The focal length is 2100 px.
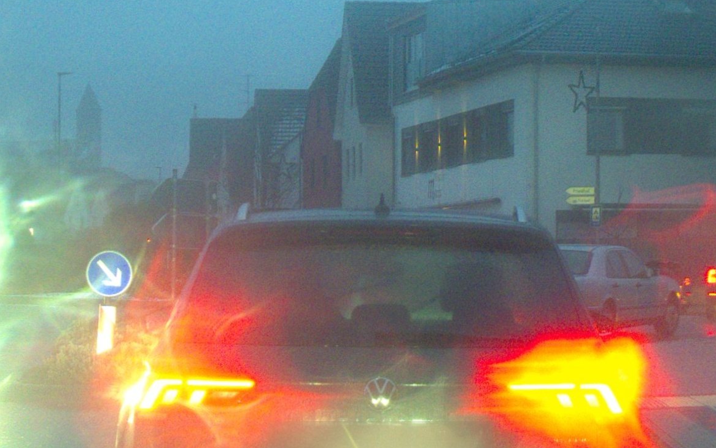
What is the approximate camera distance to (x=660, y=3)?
2640 inches

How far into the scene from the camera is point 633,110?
6395 cm

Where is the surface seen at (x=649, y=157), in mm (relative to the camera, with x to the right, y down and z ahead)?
(8814, -1996, 63741)

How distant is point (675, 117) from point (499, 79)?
6.32 m

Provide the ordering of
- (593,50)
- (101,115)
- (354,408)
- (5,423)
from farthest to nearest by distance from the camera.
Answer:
(593,50), (101,115), (5,423), (354,408)

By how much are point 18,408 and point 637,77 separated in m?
47.6

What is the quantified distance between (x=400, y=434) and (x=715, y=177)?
58.7 meters

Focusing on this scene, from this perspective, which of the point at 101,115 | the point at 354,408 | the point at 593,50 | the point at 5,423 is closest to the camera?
the point at 354,408

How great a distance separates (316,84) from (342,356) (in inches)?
34.1

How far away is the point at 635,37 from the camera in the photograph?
64.0m

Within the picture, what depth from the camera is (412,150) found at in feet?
252

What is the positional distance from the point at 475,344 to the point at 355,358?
37 centimetres

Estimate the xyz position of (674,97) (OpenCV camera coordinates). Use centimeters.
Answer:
(958, -379, 6392)

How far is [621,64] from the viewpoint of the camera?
6356 centimetres

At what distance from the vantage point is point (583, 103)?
63249mm

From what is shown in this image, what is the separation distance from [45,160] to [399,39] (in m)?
13.2

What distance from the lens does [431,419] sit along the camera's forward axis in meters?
6.49

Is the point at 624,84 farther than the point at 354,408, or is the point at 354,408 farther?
the point at 624,84

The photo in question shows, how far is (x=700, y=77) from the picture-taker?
64.3m

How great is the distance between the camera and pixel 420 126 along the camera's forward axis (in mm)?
76857

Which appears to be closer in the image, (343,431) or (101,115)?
(343,431)

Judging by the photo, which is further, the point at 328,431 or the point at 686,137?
the point at 686,137

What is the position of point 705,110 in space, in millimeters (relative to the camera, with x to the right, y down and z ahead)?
(10597, -3422, 64485)
